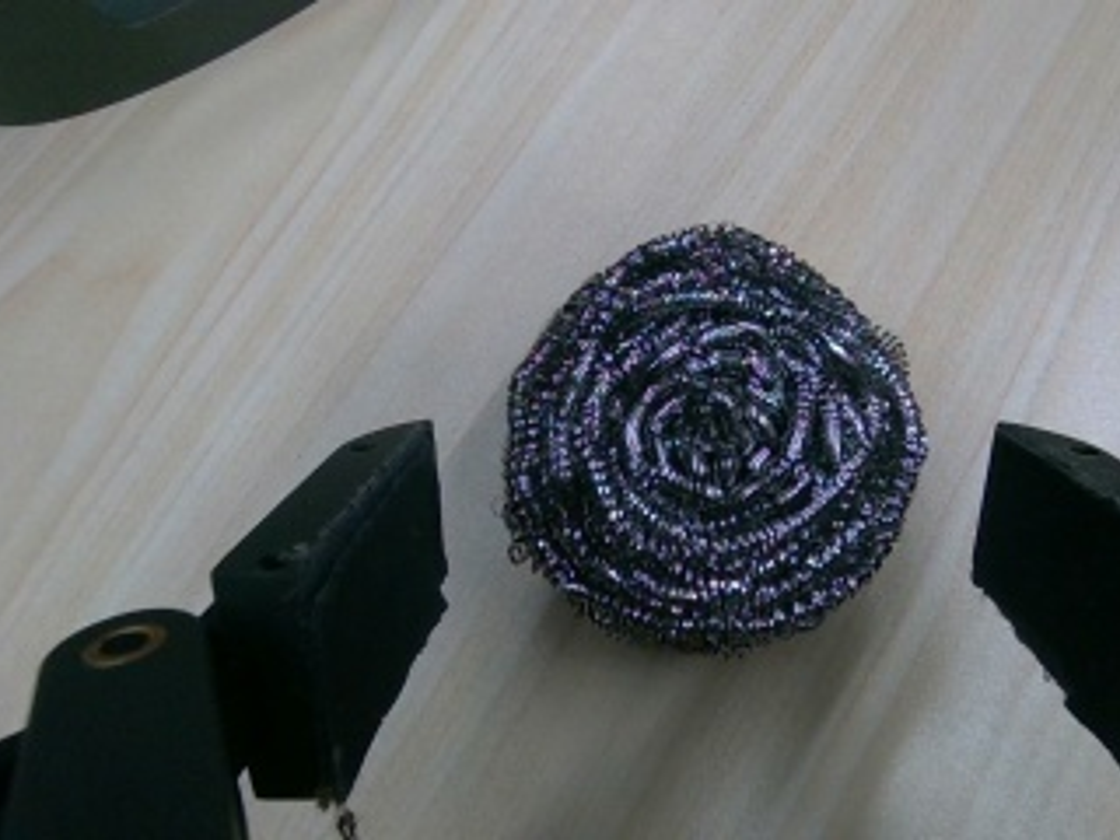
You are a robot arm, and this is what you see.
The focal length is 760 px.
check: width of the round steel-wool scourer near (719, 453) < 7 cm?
Yes.
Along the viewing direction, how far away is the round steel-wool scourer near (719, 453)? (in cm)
9.5 cm.
